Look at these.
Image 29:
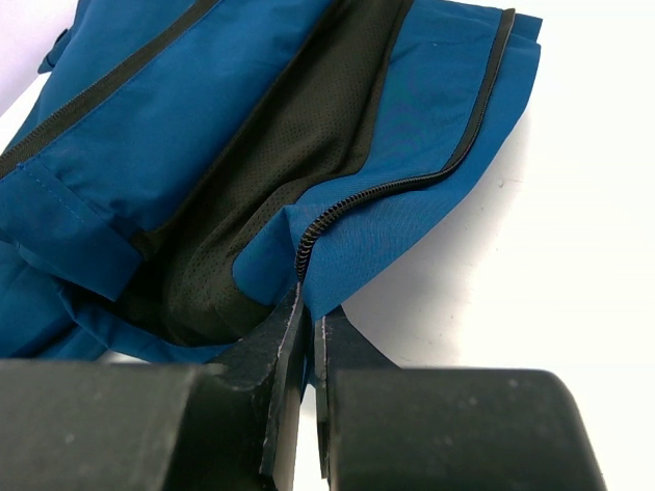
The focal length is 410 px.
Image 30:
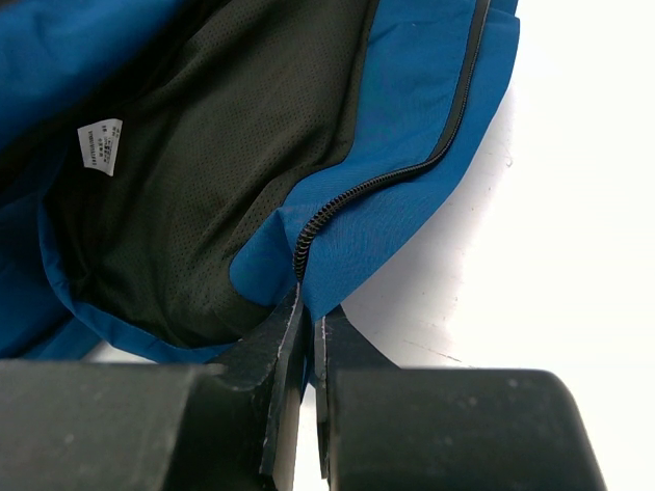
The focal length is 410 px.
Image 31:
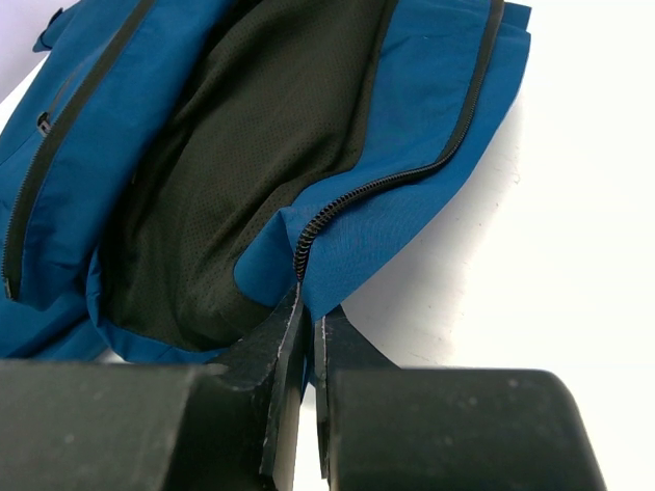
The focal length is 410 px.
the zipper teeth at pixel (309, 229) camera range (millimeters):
134
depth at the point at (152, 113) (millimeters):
235
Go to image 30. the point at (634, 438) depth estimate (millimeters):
172
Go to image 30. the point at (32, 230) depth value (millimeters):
249
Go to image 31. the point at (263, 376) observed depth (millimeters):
69
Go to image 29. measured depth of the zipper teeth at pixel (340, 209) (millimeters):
138
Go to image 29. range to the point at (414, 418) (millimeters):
31
